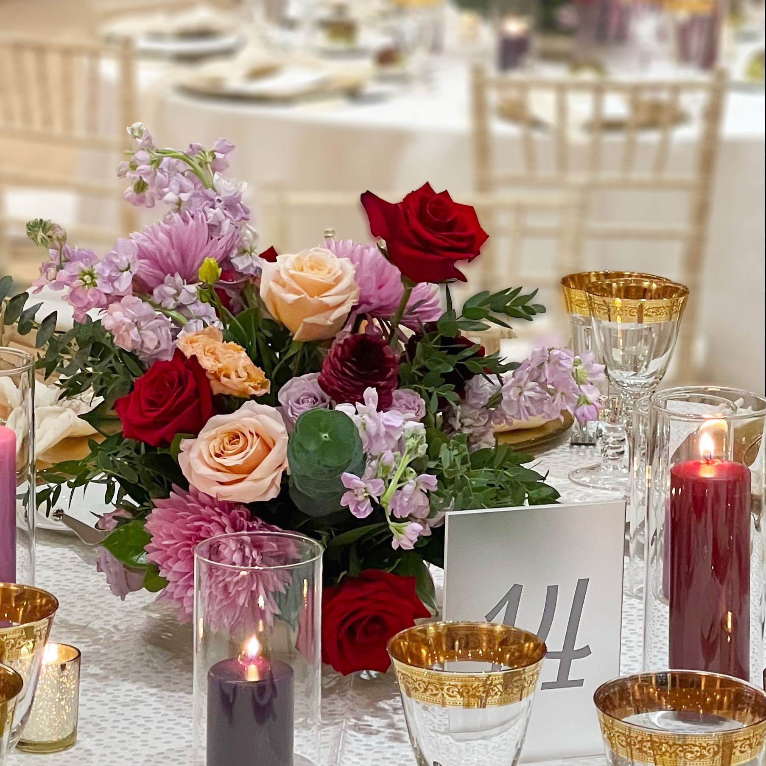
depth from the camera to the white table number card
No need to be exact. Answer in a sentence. By my estimate, the white table number card is 139 centimeters from the camera.
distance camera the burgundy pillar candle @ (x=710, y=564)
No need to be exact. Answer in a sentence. The burgundy pillar candle @ (x=710, y=564) appears at a camera distance of 138 centimeters.
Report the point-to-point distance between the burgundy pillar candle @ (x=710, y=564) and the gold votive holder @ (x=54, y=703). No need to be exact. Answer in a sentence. A straight line from the burgundy pillar candle @ (x=710, y=564) to the gold votive holder @ (x=54, y=703) would be 45 centimeters long.
